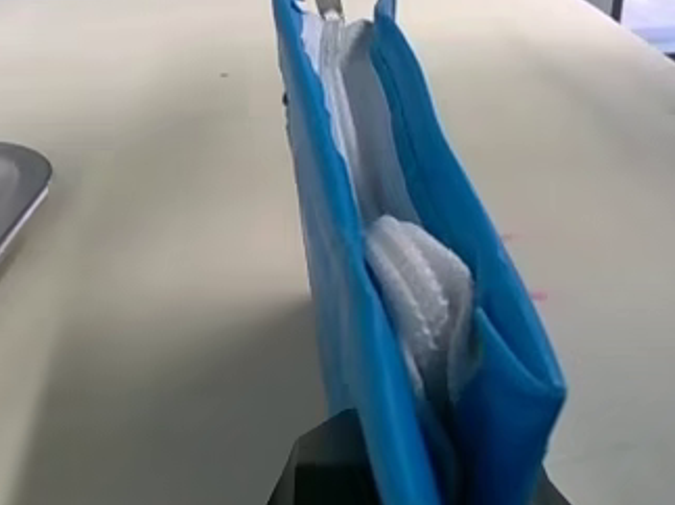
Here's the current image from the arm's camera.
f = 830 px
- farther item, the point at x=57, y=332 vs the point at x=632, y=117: the point at x=632, y=117
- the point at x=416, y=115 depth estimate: 117 millimetres
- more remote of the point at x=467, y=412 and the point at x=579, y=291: the point at x=579, y=291
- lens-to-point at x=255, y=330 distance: 214 millimetres
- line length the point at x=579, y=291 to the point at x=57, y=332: 143 millimetres
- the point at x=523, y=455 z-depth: 65 millimetres
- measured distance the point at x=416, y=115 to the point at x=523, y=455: 63 millimetres
